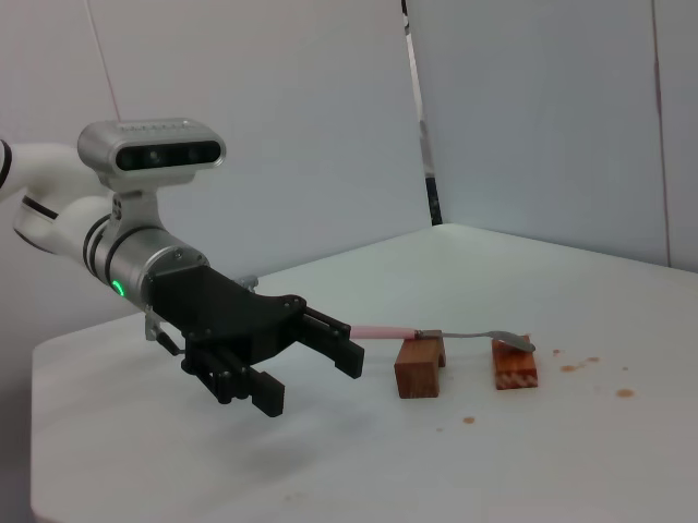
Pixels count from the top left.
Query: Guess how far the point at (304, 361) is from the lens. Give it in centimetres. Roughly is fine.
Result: 59 centimetres
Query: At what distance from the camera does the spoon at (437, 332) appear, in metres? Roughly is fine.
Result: 0.52 metres
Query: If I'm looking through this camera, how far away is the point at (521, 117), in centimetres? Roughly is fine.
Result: 79 centimetres
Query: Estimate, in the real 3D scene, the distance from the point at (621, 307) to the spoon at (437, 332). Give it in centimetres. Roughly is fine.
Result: 18 centimetres
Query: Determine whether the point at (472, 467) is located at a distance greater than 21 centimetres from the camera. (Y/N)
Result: Y
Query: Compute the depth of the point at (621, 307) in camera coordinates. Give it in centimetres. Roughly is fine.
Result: 58 centimetres
